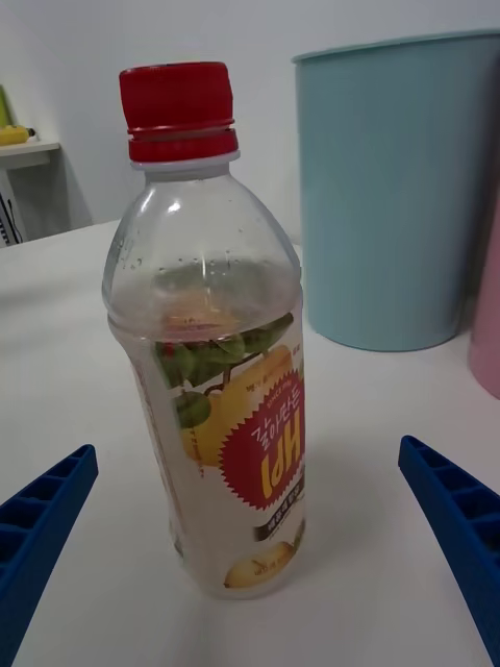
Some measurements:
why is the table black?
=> it's not black, it's white.
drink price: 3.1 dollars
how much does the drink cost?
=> 3.1 dollars
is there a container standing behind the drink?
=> yes, there's a light blue-green one behind it.
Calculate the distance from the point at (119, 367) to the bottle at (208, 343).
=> 27.2 centimeters.
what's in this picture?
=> a clear plastic drink bottle with a red cap and a pear label stands on a white table between two blue gripper fingers, with a teal container and a bit of a pink one behind it.
